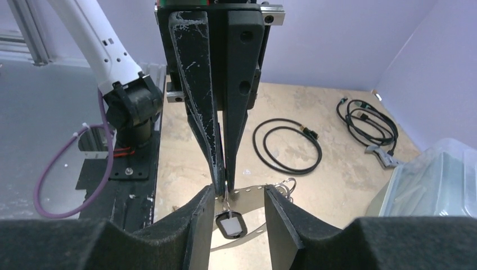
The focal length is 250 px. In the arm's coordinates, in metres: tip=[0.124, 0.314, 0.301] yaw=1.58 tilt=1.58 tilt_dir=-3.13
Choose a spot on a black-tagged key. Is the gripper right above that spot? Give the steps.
Black-tagged key: at (232, 227)
Going straight down, the gripper lands at: (225, 221)
Error right in the picture ≈ 0.007 m
Error up in the picture ≈ -0.001 m
Picture right, in the arm's axes = (cos(yaw), sin(yaw)) = (cos(1.58), sin(1.58)) = (-0.009, 1.000)
Picture up, in the arm's axes = (-sin(yaw), cos(yaw)) = (-1.000, -0.009)
Move = error right × picture right + error up × picture up = 0.007 × (-0.009, 1.000) + (-0.001) × (-1.000, -0.009) = (0.001, 0.007) m
Target = tip + move = (0.124, 0.314) + (0.001, 0.007) = (0.125, 0.321) m
Length of the move = √(0.001² + 0.007²) = 0.007 m
Lined up (within 0.02 m)? 0.007 < 0.02, so yes
